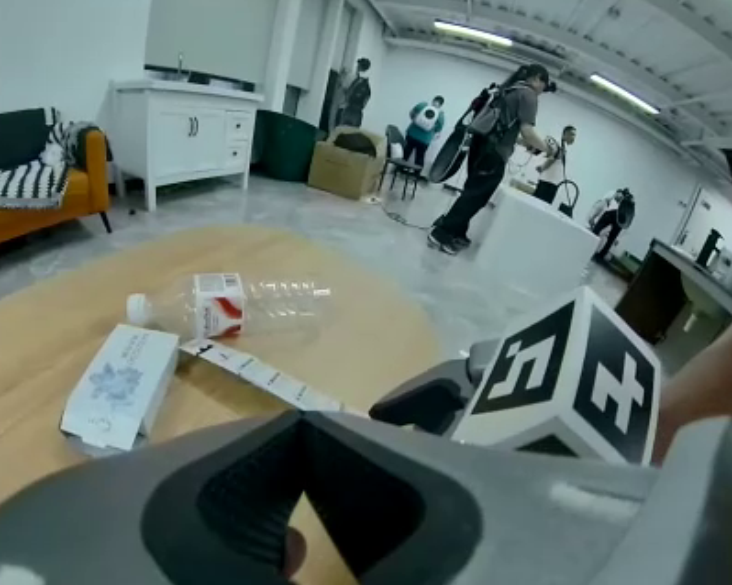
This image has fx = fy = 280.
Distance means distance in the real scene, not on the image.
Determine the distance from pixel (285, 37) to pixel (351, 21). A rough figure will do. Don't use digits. one hundred eighty-five centimetres
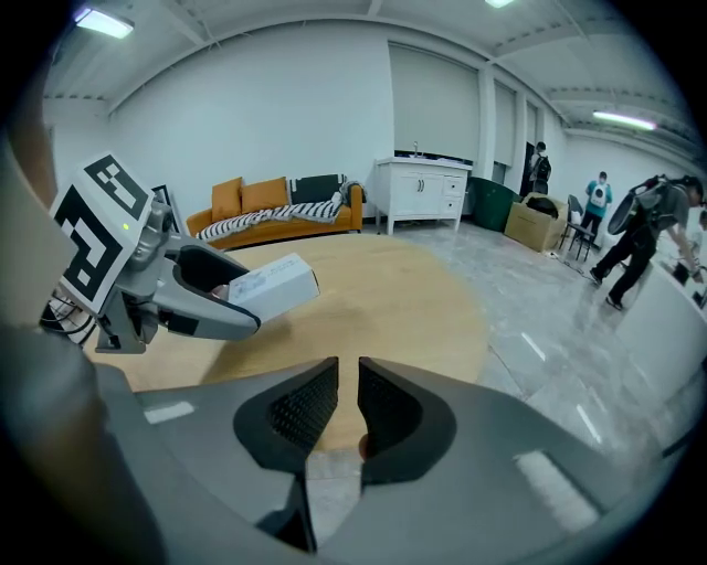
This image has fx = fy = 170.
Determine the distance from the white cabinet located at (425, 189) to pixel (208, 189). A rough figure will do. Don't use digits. two hundred fifty-one centimetres
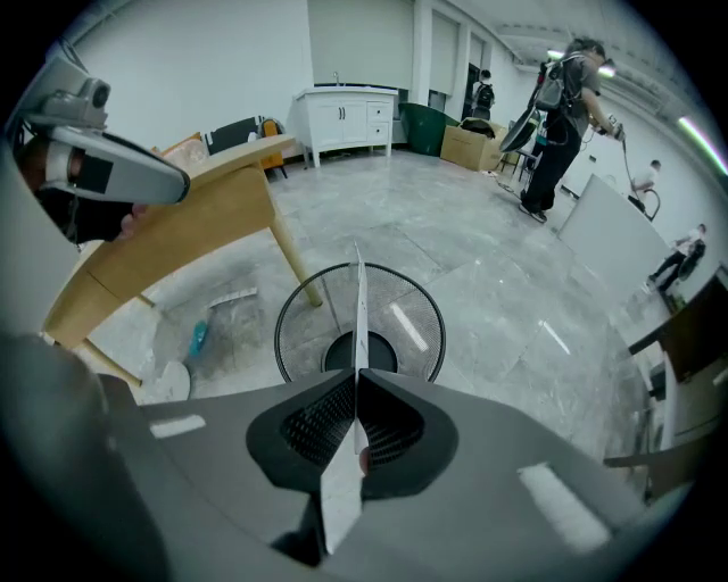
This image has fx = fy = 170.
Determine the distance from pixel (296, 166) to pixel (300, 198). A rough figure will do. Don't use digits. one hundred two centimetres
